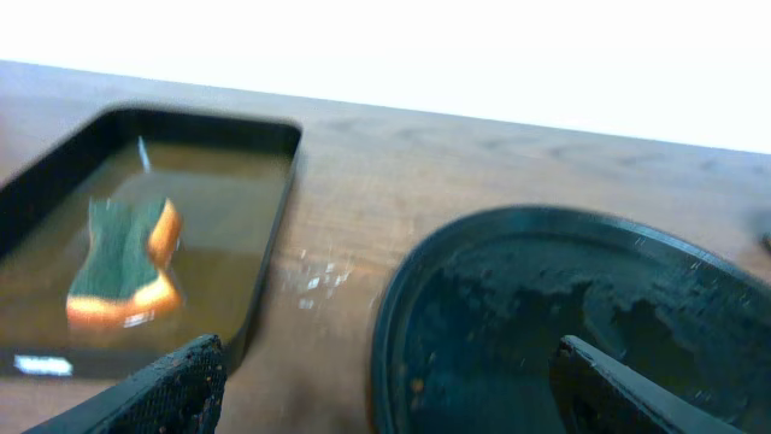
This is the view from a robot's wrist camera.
From the viewpoint of this photo, the small rectangular tray at pixel (212,160) is 387mm away.
The fingertips would draw even with the sponge at pixel (124,291) after a forward move of 116mm.
Relative to the jaws, the side-to-side position of the small rectangular tray at pixel (212,160) is 175mm to the left.
Laterally, the sponge at pixel (124,291) lies away from the gripper tips by 156mm to the left.
